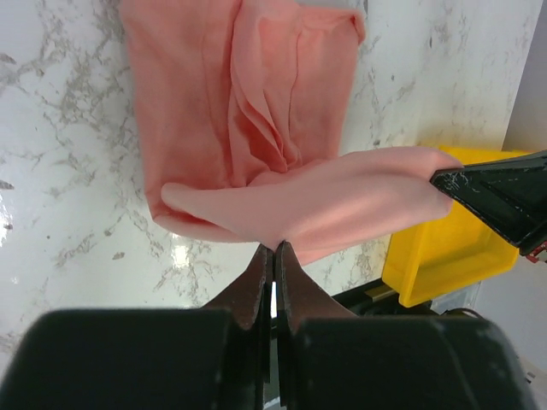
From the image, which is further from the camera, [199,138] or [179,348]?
[199,138]

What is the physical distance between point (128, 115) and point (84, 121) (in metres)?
0.03

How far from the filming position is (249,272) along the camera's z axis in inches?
4.05

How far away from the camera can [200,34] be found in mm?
284

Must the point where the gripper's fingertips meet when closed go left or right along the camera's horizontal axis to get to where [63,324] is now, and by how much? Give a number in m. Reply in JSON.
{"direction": "left", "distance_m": 0.020}

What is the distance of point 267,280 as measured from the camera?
0.10 meters

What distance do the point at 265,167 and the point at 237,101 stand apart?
7.0 cm

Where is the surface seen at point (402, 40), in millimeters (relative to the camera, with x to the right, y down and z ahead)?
(156, -207, 415)

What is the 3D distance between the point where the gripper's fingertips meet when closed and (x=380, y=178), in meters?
0.12

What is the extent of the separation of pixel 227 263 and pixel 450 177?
24.3 centimetres

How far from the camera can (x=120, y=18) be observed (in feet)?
0.83

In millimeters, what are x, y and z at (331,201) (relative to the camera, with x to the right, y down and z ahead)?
(30, -3, 192)

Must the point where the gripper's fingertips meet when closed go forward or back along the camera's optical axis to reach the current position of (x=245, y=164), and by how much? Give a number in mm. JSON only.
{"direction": "forward", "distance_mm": 175}

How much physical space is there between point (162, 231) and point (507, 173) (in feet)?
0.98

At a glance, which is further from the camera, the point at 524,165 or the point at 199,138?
the point at 199,138

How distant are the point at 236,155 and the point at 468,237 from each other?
1.885 feet

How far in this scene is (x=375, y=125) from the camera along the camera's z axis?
1.432 feet

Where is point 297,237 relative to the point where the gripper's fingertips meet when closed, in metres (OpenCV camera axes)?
(0.011, -0.003, 0.017)

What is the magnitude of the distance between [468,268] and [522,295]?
0.599 ft

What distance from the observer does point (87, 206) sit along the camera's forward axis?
0.28 m

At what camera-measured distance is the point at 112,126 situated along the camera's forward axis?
27.4 cm

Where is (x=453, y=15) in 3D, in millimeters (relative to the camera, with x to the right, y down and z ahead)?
(237, -258, 449)

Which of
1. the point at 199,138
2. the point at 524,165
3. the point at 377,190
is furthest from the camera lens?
the point at 199,138

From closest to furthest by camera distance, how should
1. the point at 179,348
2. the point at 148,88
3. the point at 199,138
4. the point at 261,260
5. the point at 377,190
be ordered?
the point at 179,348 → the point at 261,260 → the point at 377,190 → the point at 148,88 → the point at 199,138

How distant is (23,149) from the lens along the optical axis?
0.25 metres

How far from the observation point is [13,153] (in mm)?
245

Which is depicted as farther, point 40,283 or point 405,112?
point 405,112
